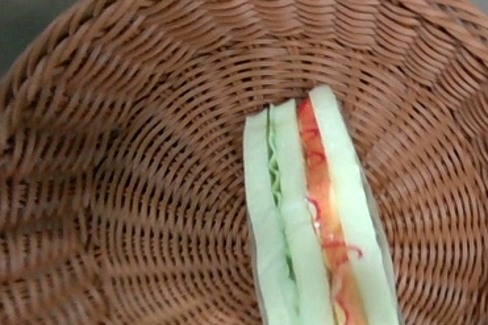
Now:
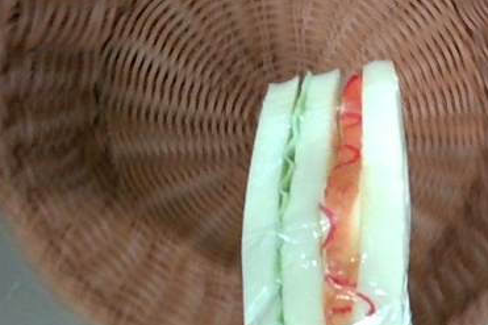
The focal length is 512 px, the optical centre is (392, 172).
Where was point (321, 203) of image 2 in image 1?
moved
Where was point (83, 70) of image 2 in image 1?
[75, 195]
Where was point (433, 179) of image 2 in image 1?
[439, 287]
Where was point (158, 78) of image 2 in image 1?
[153, 199]
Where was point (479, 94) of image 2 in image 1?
[481, 197]
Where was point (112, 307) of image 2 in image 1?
out of view
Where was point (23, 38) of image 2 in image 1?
[13, 172]
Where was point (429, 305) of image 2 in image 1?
out of view
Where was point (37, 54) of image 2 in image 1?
[27, 186]
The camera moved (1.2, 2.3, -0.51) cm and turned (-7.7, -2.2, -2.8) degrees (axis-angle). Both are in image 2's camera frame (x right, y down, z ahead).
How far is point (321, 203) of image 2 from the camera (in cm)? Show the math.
In image 1: it moved, so can't triangulate
Depth: about 13.7 cm
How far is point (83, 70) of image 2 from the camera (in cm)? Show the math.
In image 1: (75, 195)
Lens distortion: small
Without the rotation = (75, 195) rotated by (7.7, 2.2, 2.8) degrees = (101, 112)
Disparity in y = 112 - 70 = 42 px
Pixels from centre = 112 - 172 = -60 px
Depth = (focal length * move down - pixels from centre * move ahead) / disparity = (512 * 2.3 - (-60) * (-0.51)) / 42 = (1177.6 - 30.6) / 42 = 1147 / 42 = 27.3 cm
